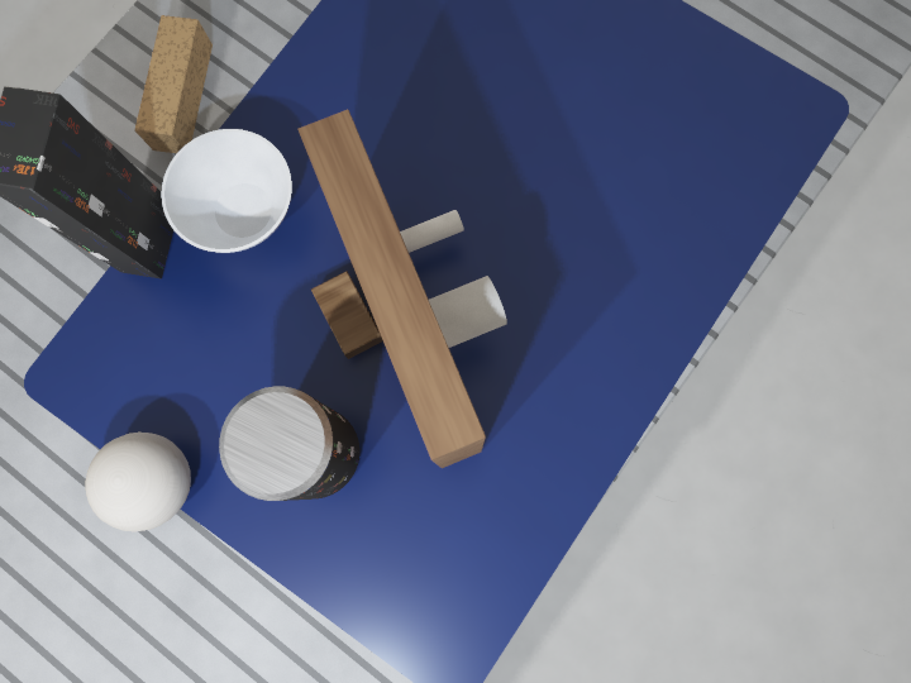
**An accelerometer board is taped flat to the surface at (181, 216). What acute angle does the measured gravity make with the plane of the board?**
25°

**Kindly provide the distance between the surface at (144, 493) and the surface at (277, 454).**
12 centimetres

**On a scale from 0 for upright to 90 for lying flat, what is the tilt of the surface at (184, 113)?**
1°

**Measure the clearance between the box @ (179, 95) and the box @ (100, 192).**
4 centimetres

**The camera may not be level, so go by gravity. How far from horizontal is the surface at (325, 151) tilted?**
0°

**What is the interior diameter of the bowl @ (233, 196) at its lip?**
9 centimetres

